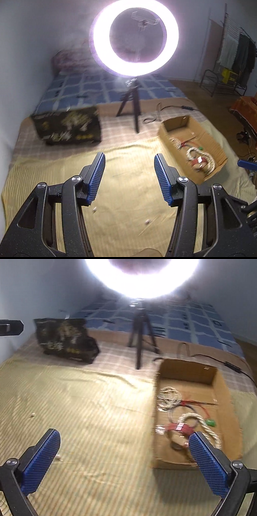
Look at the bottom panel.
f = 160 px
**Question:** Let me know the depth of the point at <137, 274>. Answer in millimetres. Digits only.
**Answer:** 321

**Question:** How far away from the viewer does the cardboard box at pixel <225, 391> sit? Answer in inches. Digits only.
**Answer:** 12.7

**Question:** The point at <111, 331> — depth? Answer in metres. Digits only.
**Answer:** 0.637

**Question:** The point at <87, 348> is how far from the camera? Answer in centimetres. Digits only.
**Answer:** 44.6

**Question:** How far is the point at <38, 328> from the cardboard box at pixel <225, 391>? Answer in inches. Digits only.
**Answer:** 24.3

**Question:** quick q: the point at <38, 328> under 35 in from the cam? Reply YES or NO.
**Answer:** YES

